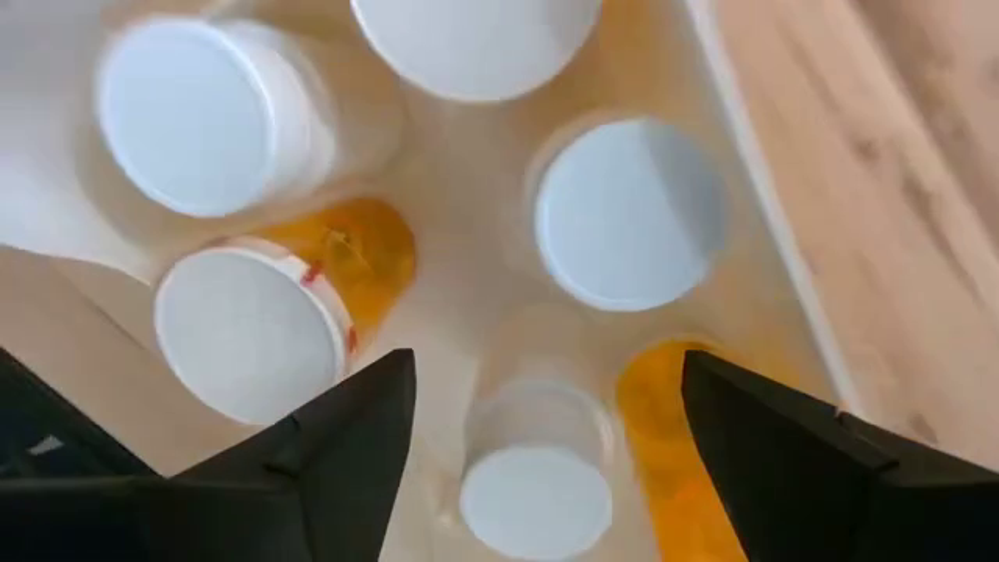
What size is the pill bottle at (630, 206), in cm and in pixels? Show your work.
True size: about 3.5 cm
Opposite edges: (630, 120), (630, 311)
Size in pixels = 311 - 120 = 191 px
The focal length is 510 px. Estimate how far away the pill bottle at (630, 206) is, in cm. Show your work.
Distance from the camera = focal length * true size / size in pixels = 510 * 3.5 / 191 = 9.3 cm
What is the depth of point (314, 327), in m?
0.111
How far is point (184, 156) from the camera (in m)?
0.097
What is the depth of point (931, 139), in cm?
14.9
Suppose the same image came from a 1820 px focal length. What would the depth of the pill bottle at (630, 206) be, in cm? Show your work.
Distance from the camera = focal length * true size / size in pixels = 1820 * 3.5 / 191 = 33.4 cm
